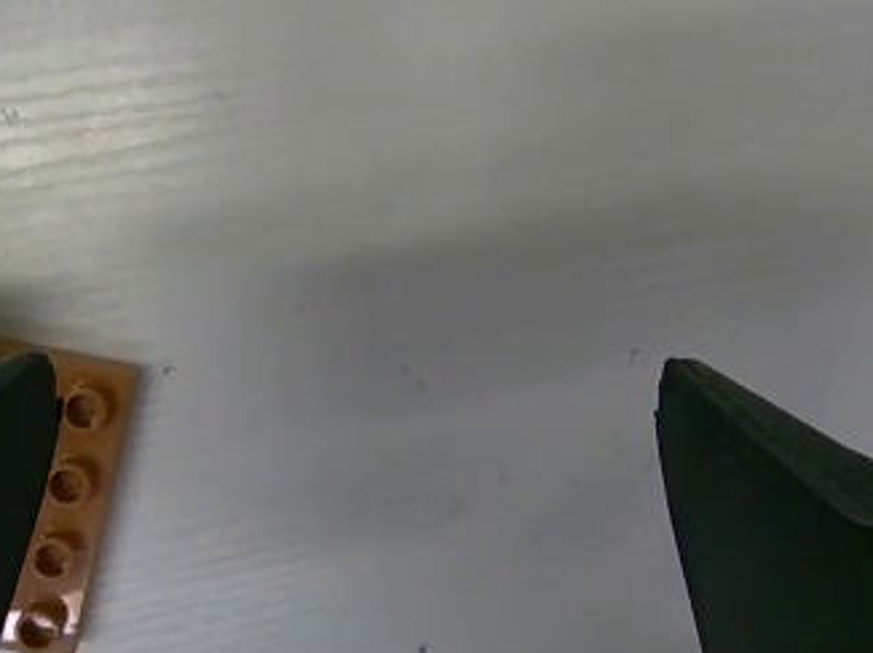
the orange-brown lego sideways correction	0.054 metres left.
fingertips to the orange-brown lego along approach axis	0.033 metres.
